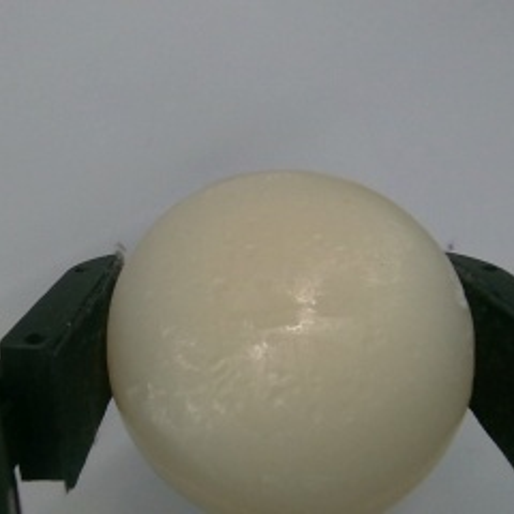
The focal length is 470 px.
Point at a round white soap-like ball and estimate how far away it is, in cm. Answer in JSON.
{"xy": [292, 337], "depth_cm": 7.0}
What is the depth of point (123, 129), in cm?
23.2
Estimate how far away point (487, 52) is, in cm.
25.0
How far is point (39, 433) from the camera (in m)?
0.068
